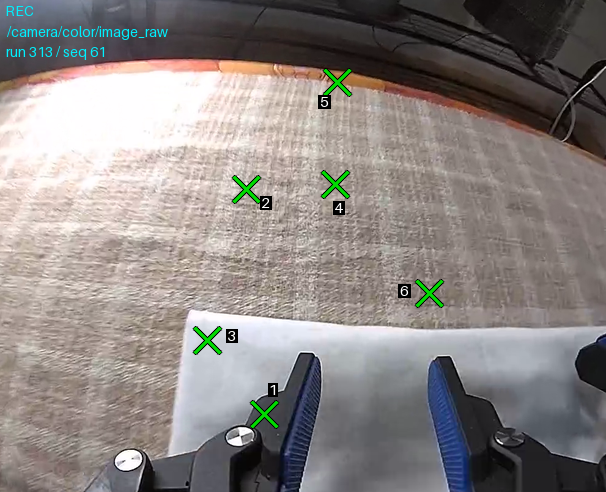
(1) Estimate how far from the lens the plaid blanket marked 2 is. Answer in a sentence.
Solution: Looking through the camera, the plaid blanket marked 2 is about 22 centimeters away.
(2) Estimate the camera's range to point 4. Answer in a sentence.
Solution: The picture puts point 4 at a depth of 24 centimeters.
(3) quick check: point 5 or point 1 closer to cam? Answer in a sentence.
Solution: Of the two, point 5 and point 1, the one nearest the camera is point 1.
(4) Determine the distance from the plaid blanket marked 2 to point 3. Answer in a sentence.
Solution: The plaid blanket marked 2 and point 3 sit about 10 centimeters from each other.
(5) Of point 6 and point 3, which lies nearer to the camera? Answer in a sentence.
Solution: Of the two, point 6 and point 3, the one nearest the camera is point 3.
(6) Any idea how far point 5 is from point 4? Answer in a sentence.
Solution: The distance of point 5 from point 4 is about 14 centimeters.
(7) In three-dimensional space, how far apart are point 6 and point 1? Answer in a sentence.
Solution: The distance from point 6 to point 1 is 14 centimeters.
